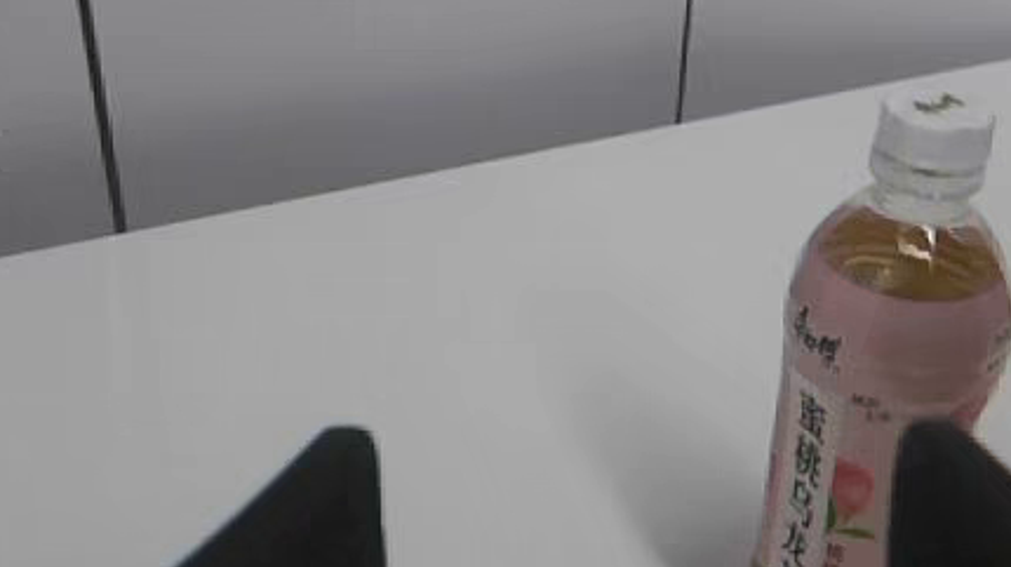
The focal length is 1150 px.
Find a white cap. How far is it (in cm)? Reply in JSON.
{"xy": [932, 144], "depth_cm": 30.7}
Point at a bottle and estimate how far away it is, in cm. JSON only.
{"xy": [896, 311], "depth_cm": 31.0}
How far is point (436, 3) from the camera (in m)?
0.74
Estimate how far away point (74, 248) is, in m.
0.62
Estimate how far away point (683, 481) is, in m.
0.48
